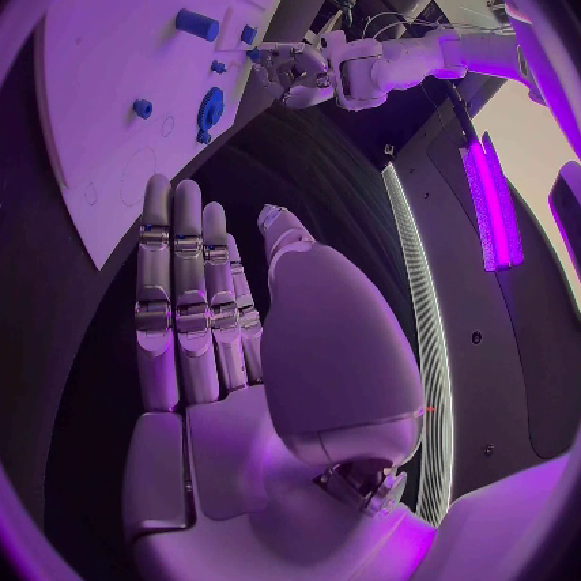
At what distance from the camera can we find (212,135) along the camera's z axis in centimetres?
31.2

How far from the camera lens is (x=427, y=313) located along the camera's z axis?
1344mm

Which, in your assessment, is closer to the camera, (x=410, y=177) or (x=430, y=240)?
(x=430, y=240)

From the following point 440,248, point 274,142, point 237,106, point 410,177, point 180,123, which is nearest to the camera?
point 180,123

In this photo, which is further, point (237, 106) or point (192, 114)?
point (237, 106)

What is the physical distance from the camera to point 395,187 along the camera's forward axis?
2.21m

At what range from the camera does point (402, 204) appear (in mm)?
2009

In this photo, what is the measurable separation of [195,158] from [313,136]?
59.00 inches

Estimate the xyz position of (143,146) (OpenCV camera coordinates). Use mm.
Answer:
(-165, -129, 139)

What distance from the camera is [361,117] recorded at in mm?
2080

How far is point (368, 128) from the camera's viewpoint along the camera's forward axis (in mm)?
2171

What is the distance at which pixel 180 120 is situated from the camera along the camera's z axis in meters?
0.18

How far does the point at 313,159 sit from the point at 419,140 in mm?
2038

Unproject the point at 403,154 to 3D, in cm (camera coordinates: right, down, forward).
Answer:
(177.3, -164.1, 222.4)

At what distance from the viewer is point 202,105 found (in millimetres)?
202

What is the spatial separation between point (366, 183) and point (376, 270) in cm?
106.0

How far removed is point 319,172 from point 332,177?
0.564 ft

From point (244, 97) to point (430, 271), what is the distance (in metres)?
1.83

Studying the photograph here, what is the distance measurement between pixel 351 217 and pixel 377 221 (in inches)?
20.51

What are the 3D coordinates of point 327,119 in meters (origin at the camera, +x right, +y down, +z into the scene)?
(0.510, -1.790, 1.973)

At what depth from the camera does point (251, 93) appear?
0.37m

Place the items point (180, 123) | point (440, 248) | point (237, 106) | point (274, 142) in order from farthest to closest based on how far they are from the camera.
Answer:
point (440, 248) > point (274, 142) > point (237, 106) > point (180, 123)

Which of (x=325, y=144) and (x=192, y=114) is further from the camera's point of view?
(x=325, y=144)
